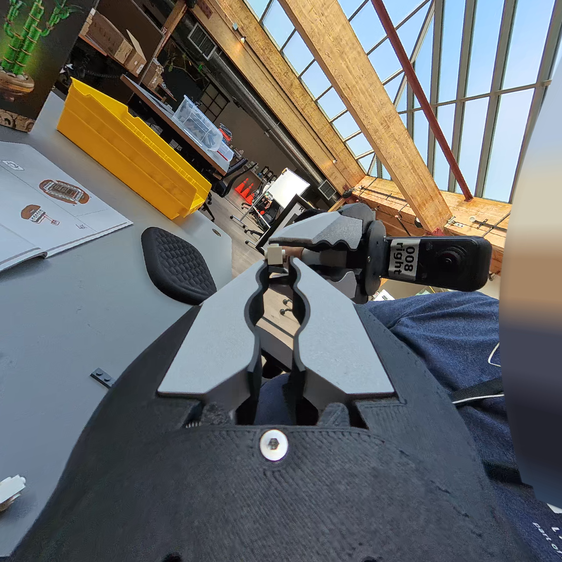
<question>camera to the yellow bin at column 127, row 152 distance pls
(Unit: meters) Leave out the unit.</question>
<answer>0.497</answer>
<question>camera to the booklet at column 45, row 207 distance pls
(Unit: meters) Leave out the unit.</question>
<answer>0.303</answer>
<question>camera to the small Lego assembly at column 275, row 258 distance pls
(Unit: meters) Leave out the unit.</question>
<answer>0.130</answer>
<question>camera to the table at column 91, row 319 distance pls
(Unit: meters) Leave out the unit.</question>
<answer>0.240</answer>
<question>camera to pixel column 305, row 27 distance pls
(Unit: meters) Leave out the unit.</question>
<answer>3.372</answer>
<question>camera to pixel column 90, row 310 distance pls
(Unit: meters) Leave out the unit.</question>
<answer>0.246</answer>
